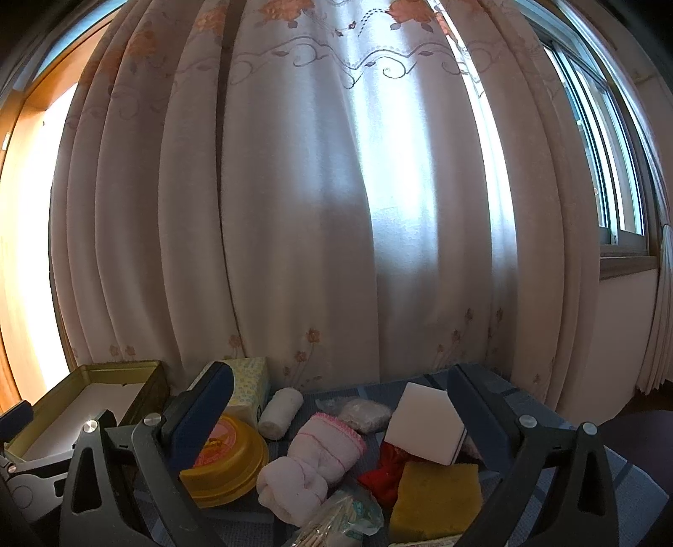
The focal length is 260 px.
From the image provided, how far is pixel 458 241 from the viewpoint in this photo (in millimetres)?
326

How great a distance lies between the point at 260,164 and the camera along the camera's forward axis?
28.9 centimetres

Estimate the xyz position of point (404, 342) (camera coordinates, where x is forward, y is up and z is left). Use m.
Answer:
(0.361, -0.077, -0.094)

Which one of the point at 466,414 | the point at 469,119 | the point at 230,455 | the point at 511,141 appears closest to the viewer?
the point at 466,414

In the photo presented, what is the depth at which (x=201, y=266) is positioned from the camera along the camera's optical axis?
30.8 cm

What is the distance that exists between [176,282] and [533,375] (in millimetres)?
495

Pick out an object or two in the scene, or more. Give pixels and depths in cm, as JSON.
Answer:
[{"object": "yellow sponge", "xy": [437, 500], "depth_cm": 11.5}, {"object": "rolled pink towel", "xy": [311, 458], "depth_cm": 16.8}, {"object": "white sponge block", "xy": [425, 420], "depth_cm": 16.5}, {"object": "white roll", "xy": [279, 410], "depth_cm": 26.3}, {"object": "red cloth", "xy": [387, 467], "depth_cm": 16.4}]

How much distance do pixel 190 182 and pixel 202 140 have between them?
60 mm

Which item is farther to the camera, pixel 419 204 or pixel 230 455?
pixel 419 204

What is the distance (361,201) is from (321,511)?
12.50 inches

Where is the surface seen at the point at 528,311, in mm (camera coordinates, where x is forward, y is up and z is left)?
(268, -28, -244)

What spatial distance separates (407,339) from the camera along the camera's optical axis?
1.183ft

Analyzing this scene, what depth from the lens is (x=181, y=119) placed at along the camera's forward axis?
24.9 cm

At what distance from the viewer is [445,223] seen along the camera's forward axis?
324mm

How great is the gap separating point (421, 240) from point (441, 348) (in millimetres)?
166

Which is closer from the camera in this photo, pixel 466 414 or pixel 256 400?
pixel 466 414

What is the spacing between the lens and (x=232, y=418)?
8.20 inches

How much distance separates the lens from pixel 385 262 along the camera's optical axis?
33.2 centimetres
